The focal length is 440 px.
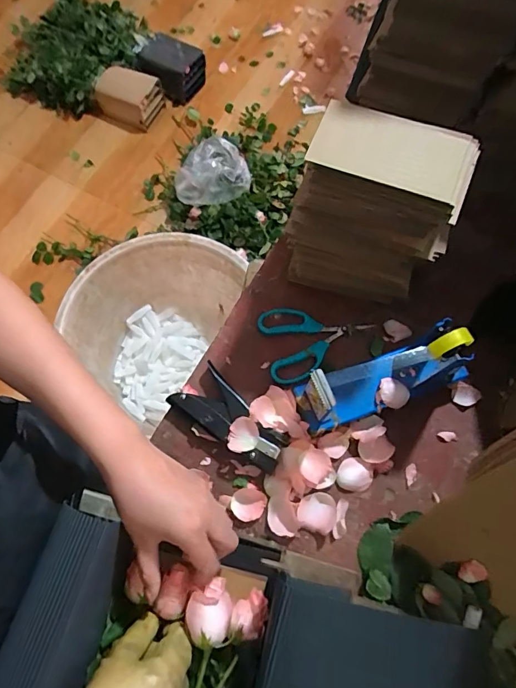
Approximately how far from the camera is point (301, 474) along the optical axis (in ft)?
1.692

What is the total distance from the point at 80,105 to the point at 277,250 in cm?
161.1

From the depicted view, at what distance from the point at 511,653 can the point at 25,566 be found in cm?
48.0

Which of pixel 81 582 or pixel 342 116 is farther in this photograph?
pixel 342 116

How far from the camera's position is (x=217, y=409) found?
1.768 feet

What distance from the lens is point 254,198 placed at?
63.60 inches

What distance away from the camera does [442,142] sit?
1.409 feet

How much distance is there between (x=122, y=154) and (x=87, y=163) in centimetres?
14.4

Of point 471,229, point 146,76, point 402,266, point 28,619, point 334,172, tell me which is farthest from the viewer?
point 146,76

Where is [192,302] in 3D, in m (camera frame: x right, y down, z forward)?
(-0.219, -0.137, 1.470)

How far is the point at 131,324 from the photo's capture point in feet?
4.611

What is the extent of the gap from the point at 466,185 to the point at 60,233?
1.582 m

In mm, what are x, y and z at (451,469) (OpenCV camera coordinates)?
(233, 151, 537)

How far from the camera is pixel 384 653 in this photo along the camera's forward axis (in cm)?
37.6

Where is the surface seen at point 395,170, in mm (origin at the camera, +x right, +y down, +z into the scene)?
(127, -161, 419)

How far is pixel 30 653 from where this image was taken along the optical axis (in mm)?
334

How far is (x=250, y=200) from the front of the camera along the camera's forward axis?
161.6 cm

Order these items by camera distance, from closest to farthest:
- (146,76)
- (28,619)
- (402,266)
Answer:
1. (28,619)
2. (402,266)
3. (146,76)

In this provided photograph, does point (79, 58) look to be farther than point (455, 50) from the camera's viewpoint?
Yes

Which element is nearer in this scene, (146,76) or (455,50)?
(455,50)

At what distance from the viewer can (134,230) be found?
170.0 centimetres

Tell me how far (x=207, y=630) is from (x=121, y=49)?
2037 mm

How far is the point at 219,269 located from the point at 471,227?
0.715 metres
